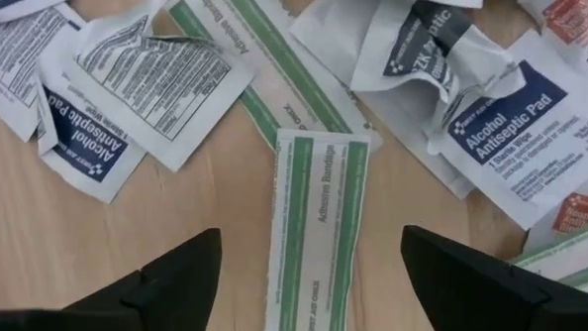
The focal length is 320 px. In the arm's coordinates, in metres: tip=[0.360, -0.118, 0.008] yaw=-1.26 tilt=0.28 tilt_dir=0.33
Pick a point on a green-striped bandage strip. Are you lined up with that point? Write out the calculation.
Green-striped bandage strip: pixel (314, 243)
Going straight down, the gripper lands at: (307, 232)
Error right in the picture ≈ 0.003 m
Error up in the picture ≈ -0.004 m
Picture right, in the arm's axes = (cos(yaw), sin(yaw)) = (cos(-1.26), sin(-1.26)) = (0.306, -0.952)
Picture up, in the arm's axes = (-sin(yaw), cos(yaw)) = (0.952, 0.306)
Move = error right × picture right + error up × picture up = 0.003 × (0.306, -0.952) + (-0.004) × (0.952, 0.306) = (-0.003, -0.004) m
Target = tip + move = (0.360, -0.118) + (-0.003, -0.004) = (0.357, -0.122) m
Distance to move = √((-0.003)² + (-0.004)²) = 0.005 m
Lined up (within 0.02 m)? 0.005 < 0.02, so yes
